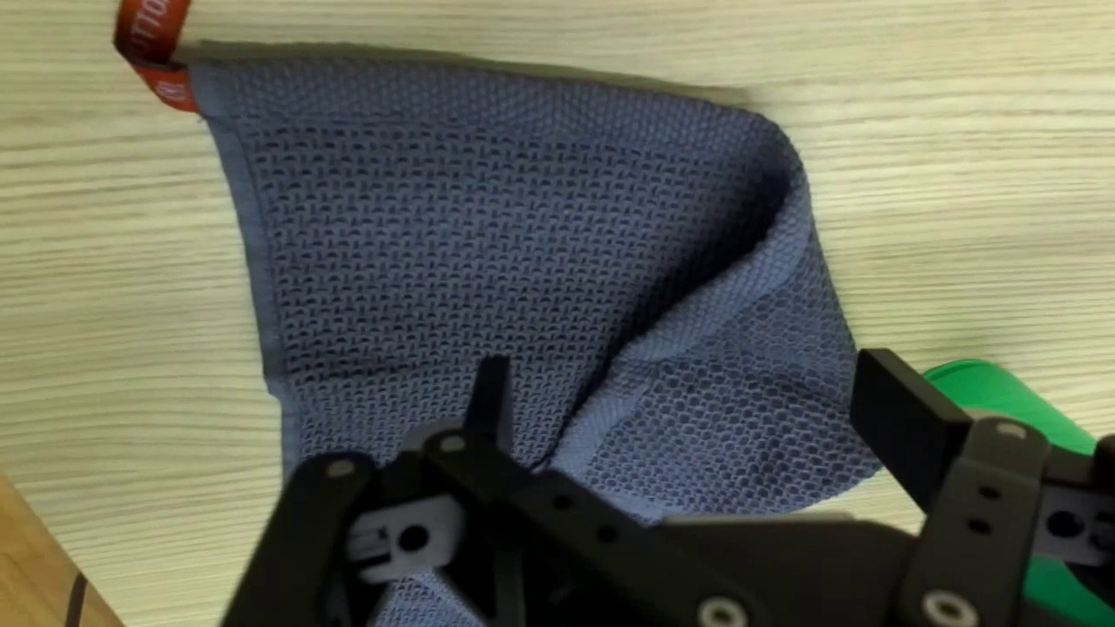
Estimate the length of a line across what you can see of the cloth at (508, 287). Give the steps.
Real size ≈ 20.8 cm
Opposite edges: (247, 257), (846, 327)
Size in the image = √((846 - 247)² + (327 - 257)²) = 603 px
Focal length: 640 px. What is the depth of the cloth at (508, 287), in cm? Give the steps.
Distance = focal length × real size / size in the image = 640 × 20.8 / 603 = 22.1 cm
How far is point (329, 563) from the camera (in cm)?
8.5
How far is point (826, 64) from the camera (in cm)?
19.2
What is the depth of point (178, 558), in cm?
28.9
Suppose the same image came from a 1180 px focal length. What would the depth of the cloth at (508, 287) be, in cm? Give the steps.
Distance = focal length × real size / size in the image = 1180 × 20.8 / 603 = 40.7 cm
